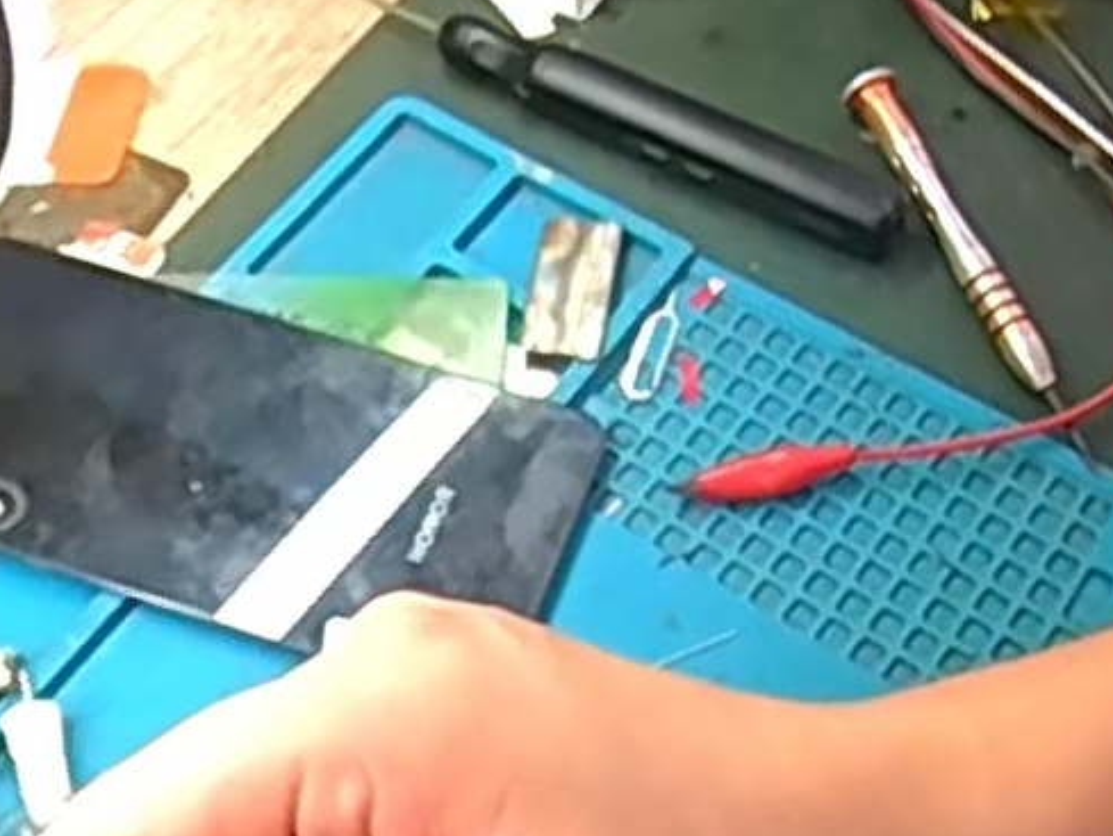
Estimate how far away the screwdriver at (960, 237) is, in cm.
39.9
